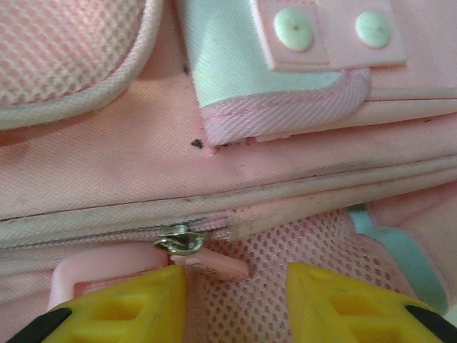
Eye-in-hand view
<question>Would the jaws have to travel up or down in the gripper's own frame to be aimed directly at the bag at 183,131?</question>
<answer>It's up.</answer>
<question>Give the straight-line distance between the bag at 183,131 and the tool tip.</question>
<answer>Distance is 5.2 cm.</answer>
